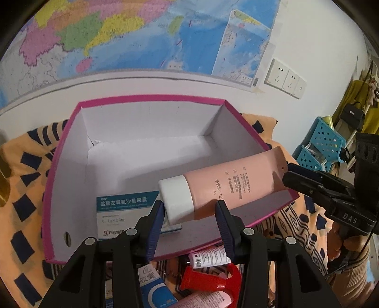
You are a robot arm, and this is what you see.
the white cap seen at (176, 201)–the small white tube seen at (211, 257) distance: 11.4 cm
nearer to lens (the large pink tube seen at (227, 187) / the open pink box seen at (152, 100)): the large pink tube
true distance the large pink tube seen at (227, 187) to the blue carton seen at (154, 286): 14.1 cm
